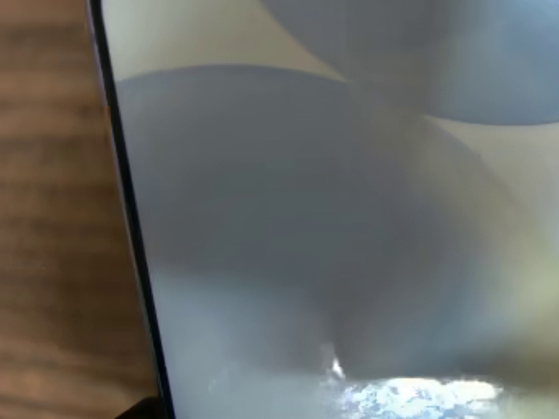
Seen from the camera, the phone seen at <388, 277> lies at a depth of 0.07 m.
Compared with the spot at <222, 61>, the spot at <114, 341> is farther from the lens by 0.03 m.
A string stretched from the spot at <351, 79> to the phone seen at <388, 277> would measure 0.03 m.
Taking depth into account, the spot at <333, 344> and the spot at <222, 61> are 0.04 m apart.
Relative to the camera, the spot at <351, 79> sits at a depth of 0.07 m.
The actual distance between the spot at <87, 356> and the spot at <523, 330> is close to 0.08 m.
